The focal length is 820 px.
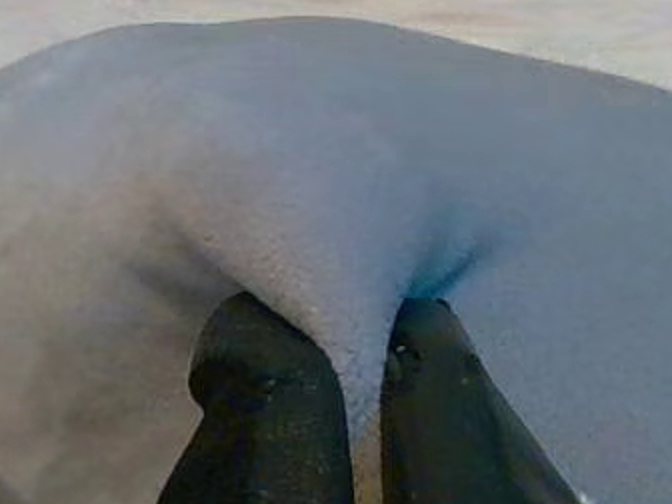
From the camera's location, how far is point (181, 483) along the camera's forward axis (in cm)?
6.7

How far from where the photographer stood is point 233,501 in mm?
62

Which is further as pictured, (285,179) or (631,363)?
(631,363)

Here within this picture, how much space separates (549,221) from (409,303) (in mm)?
53

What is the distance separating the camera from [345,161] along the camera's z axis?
99 millimetres

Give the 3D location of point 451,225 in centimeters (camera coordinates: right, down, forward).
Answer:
(1.5, -0.4, 11.1)

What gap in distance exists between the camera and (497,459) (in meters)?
0.067

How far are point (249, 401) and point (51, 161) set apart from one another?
3.74 inches

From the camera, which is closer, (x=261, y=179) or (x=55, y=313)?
(x=261, y=179)

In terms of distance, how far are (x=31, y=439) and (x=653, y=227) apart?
0.126m

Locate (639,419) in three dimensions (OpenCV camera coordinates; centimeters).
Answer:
(4.0, 2.2, 10.9)

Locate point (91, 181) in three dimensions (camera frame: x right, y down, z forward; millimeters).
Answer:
(-40, -12, 131)

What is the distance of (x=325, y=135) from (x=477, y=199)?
3.0cm

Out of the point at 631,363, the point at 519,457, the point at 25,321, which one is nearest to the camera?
the point at 519,457

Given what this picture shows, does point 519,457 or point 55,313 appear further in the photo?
point 55,313

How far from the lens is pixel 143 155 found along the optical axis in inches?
4.66

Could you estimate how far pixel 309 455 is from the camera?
0.066 m

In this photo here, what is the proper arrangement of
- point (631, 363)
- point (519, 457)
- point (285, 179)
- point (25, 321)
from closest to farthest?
point (519, 457) → point (285, 179) → point (631, 363) → point (25, 321)

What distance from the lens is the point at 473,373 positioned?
0.076 meters

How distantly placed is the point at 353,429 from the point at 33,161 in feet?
0.353

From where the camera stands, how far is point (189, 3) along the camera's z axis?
2.776ft

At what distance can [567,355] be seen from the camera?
11.3 centimetres

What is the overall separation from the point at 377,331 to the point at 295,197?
0.018 m
